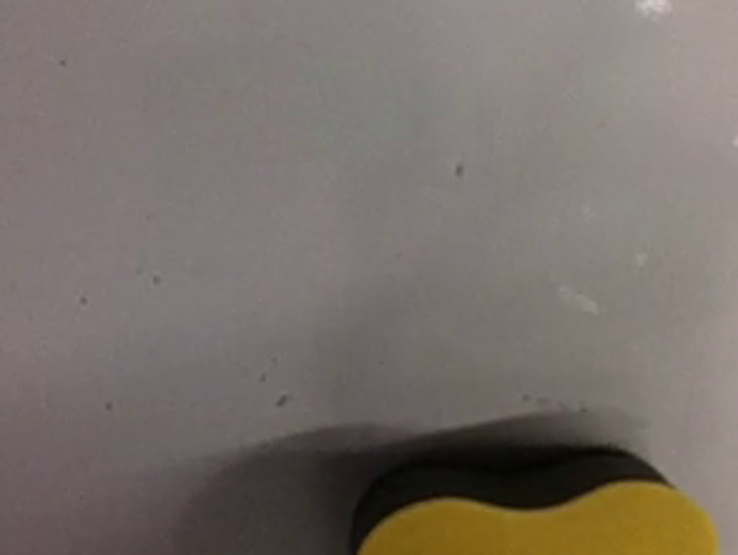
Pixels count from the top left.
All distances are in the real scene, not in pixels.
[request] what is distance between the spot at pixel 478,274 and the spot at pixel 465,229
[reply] 0.5 cm.
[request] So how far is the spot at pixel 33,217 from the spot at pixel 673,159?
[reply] 5.9 cm.
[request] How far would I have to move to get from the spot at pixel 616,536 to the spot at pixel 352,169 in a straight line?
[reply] 4.5 cm.
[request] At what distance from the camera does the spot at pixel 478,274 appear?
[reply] 8.0 cm.
